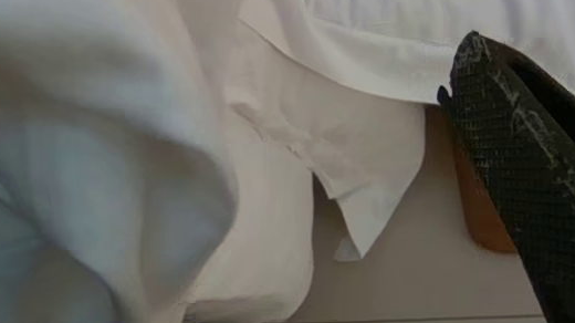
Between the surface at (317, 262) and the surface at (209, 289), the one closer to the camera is the surface at (209, 289).
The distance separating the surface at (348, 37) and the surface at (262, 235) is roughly 18.4 centimetres.
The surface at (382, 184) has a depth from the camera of 85.0 centimetres.
